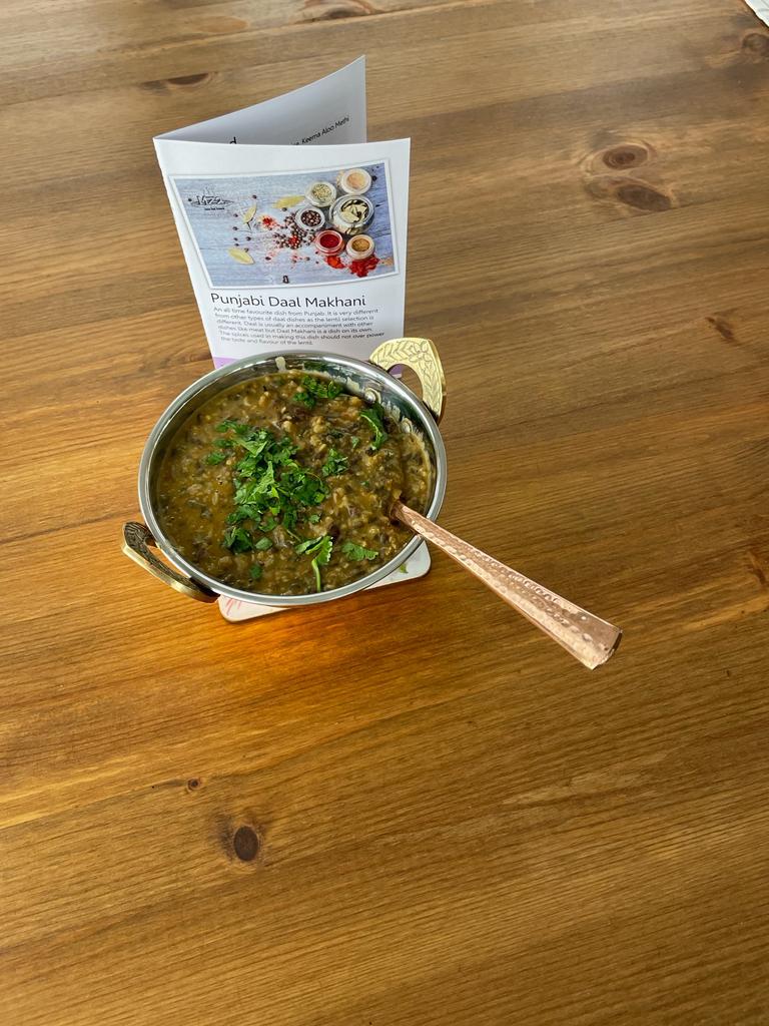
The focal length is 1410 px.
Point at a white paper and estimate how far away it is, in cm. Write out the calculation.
Pixel: (278, 248)
Opposite edges: (271, 100), (305, 347)
Apparent span = √((305 - 271)² + (347 - 100)²) = 249 px
Real span ≈ 11.0 cm
Distance from the camera = focal length · real span / apparent span = 1410 · 11.0 / 249 = 62.3 cm
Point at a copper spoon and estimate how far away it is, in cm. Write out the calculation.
Pixel: (523, 594)
Opposite edges: (394, 506), (611, 653)
Apparent span = √((611 - 394)² + (653 - 506)²) = 262 px
Real span ≈ 10.1 cm
Distance from the camera = focal length · real span / apparent span = 1410 · 10.1 / 262 = 54.4 cm
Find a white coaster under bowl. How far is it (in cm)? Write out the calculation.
Pixel: (255, 609)
Opposite edges: (222, 615), (428, 562)
Apparent span = √((428 - 222)² + (615 - 562)²) = 213 px
Real span ≈ 9.9 cm
Distance from the camera = focal length · real span / apparent span = 1410 · 9.9 / 213 = 65.5 cm
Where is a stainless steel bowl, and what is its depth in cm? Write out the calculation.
Pixel: (289, 360)
Opposite edges: (126, 554), (440, 364)
Apparent span = √((440 - 126)² + (554 - 364)²) = 367 px
Real span ≈ 16.7 cm
Distance from the camera = focal length · real span / apparent span = 1410 · 16.7 / 367 = 64.2 cm
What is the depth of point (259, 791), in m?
0.622
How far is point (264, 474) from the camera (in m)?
0.634
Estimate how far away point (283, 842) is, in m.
0.611
